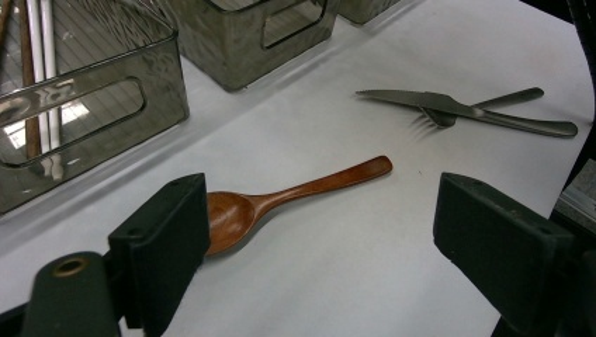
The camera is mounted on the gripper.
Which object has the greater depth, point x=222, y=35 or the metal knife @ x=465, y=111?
the metal knife @ x=465, y=111

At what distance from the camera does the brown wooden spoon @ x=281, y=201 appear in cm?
21.4 centimeters

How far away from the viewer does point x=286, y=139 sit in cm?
25.4 centimeters

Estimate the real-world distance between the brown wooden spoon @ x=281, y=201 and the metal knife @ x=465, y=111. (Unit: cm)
20.6 centimeters

